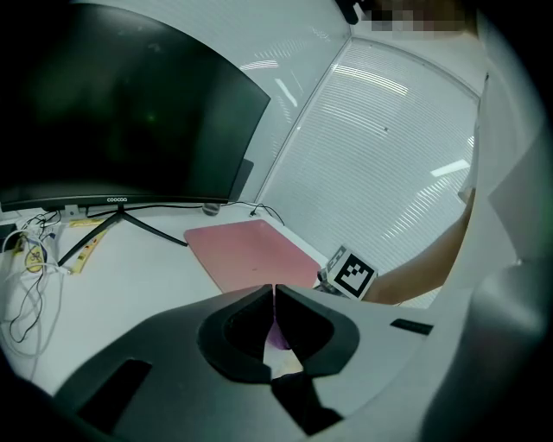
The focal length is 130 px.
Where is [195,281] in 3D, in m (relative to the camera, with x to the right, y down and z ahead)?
(-0.180, 0.139, 0.257)

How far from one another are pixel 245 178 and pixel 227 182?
289 mm

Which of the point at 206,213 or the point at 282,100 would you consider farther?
the point at 282,100

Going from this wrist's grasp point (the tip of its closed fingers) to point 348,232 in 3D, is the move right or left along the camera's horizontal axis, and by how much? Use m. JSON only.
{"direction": "right", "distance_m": 0.414}

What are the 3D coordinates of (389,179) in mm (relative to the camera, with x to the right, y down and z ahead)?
(607, -219, 543)

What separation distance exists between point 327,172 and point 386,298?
27.33 inches

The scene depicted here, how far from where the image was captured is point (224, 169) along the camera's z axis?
0.351m

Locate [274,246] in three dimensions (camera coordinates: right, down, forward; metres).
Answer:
(-0.001, 0.108, 0.550)

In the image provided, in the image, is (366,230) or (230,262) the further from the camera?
(366,230)

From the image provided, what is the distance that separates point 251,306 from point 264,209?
84.3 centimetres

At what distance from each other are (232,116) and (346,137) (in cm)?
66.9

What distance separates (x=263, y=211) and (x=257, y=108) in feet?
1.970

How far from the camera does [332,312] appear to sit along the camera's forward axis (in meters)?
0.060

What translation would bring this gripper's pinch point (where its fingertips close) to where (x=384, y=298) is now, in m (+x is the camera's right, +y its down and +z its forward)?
(0.192, 0.088, 0.066)

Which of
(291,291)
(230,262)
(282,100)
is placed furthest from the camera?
(282,100)

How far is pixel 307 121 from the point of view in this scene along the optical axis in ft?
2.366

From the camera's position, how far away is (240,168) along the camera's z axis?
1.915 feet

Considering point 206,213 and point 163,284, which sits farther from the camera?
point 206,213

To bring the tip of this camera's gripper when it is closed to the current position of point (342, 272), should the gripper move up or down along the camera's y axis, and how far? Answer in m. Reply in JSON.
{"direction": "down", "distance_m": 0.026}

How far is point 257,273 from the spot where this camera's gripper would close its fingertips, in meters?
0.291

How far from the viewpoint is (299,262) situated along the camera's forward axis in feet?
1.738

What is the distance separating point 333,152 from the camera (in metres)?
0.674

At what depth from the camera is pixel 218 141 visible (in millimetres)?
286

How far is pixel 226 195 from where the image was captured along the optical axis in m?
0.414

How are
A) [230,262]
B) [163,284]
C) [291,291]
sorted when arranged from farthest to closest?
[230,262], [163,284], [291,291]

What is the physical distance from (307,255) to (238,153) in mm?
529

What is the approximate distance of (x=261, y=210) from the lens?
0.855 metres
